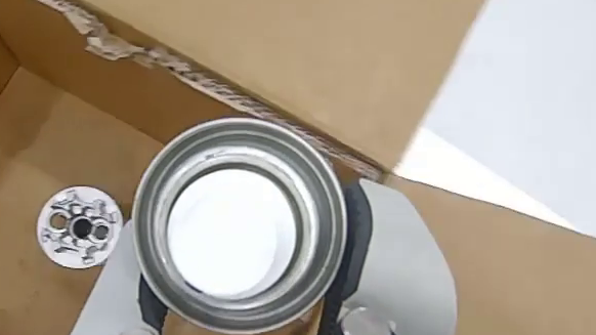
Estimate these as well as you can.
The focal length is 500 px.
Could you tell me the width of the silver metal can at pixel (241, 217)?
a: 0.024 meters b: 0.044 meters
b
I want to know how far the silver metal can at pixel (241, 217) is from the camera.
a: 0.201 meters b: 0.026 meters c: 0.101 meters d: 0.051 meters
c
